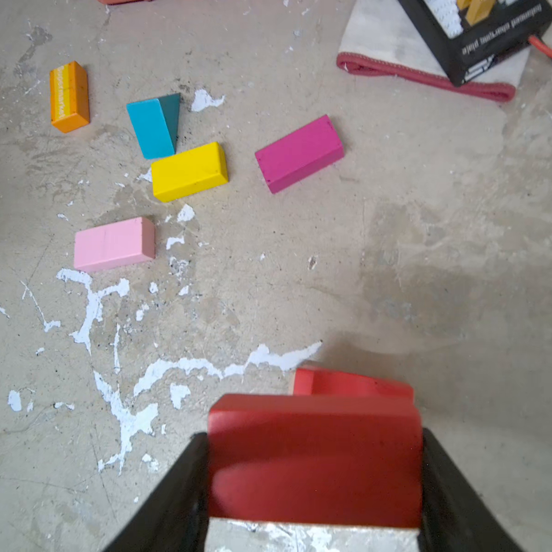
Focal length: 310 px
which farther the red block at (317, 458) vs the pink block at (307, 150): The pink block
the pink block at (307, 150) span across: 3.2 cm
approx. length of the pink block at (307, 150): 6.0 cm
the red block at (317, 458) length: 5.4 cm
